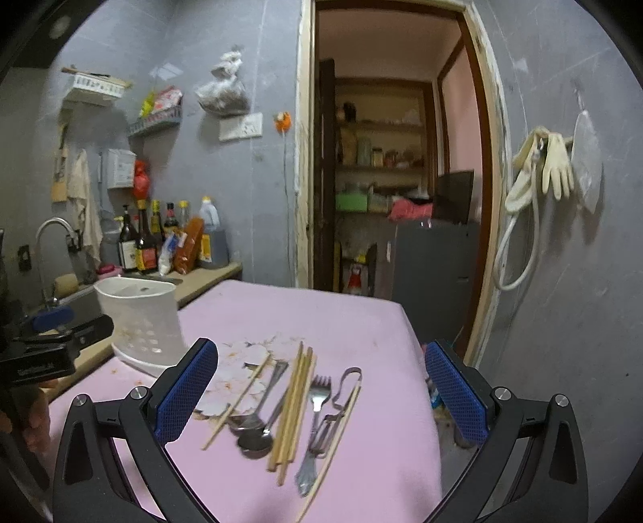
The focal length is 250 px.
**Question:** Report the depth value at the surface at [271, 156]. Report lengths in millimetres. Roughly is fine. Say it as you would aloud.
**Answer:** seven hundred sixty-nine millimetres

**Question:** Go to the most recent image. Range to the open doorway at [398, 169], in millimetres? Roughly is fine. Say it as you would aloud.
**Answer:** one thousand eight hundred fifty-nine millimetres

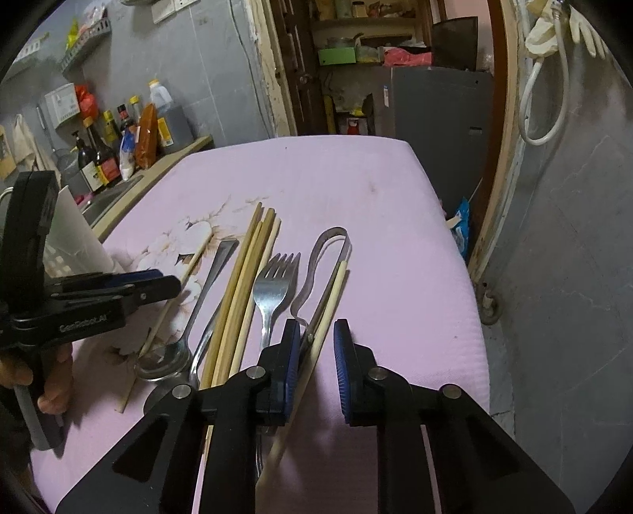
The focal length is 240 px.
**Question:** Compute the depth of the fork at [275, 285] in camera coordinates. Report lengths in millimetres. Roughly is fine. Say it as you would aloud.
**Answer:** one hundred sixty-one millimetres

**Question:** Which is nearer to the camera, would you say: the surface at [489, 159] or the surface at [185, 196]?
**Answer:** the surface at [185, 196]

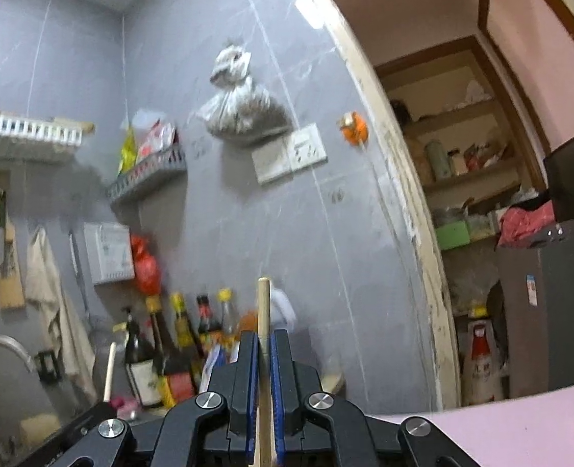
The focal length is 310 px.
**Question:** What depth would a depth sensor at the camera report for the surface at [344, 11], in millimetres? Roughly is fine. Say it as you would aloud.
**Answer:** one thousand five hundred eighty-six millimetres

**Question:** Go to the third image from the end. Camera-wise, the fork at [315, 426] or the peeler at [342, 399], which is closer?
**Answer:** the fork

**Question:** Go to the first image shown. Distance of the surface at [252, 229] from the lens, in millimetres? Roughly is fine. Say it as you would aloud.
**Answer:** eight hundred forty-six millimetres

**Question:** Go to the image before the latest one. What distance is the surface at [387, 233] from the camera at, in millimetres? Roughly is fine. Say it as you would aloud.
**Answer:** one hundred ninety-four millimetres

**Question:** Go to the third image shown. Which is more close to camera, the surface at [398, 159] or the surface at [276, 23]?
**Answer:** the surface at [398, 159]

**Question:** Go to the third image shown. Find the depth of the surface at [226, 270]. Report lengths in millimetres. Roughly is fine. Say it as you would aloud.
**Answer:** seven hundred seventy-three millimetres

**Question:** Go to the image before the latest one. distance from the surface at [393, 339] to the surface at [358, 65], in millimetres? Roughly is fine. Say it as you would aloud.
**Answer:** one thousand nine hundred eight millimetres

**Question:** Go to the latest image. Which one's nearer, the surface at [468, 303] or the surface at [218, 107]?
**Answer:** the surface at [218, 107]

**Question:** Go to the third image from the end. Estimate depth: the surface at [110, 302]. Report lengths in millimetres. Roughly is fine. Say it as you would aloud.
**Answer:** two hundred fifty-five millimetres

